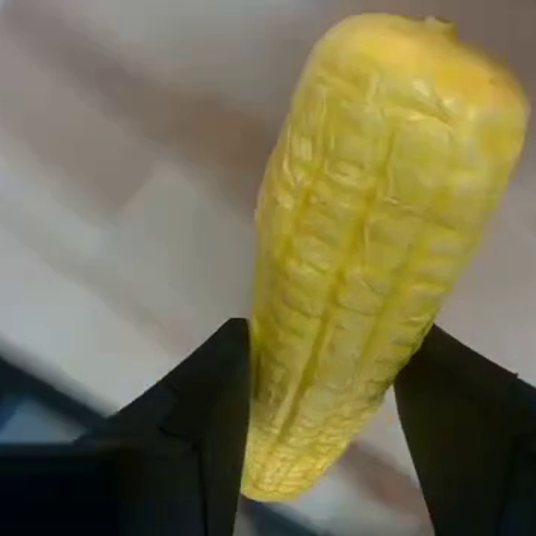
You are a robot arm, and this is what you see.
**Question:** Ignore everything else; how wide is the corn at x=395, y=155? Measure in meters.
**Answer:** 0.034

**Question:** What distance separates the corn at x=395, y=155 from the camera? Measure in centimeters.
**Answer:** 6.9

